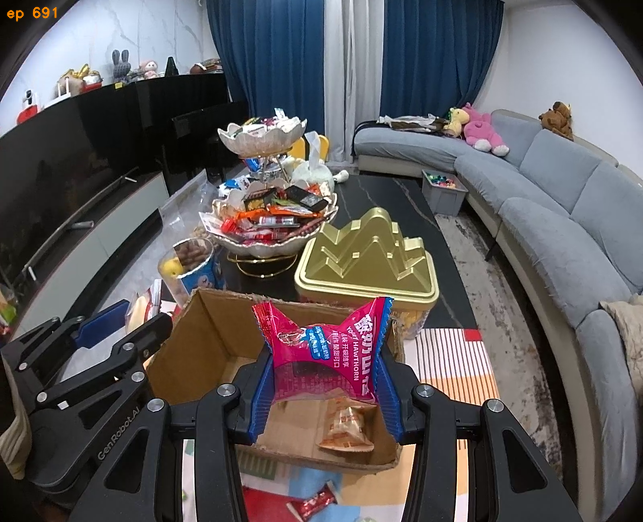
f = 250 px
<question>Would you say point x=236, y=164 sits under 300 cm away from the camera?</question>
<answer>Yes</answer>
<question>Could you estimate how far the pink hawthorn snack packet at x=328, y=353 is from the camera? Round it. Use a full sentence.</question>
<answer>The camera depth at the pink hawthorn snack packet at x=328, y=353 is 10 cm.</answer>
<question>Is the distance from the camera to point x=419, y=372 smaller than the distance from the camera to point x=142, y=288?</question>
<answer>Yes</answer>
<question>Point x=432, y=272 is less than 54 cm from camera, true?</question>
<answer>Yes</answer>
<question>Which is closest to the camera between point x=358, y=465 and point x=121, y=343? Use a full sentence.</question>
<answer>Of point x=121, y=343 and point x=358, y=465, the one nearer the lens is point x=121, y=343.</answer>
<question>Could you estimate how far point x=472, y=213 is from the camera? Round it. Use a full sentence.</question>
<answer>The depth of point x=472, y=213 is 155 cm.</answer>
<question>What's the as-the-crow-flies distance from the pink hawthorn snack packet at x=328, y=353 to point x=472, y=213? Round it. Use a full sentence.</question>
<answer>Going straight from the pink hawthorn snack packet at x=328, y=353 to point x=472, y=213 covers 187 cm.</answer>
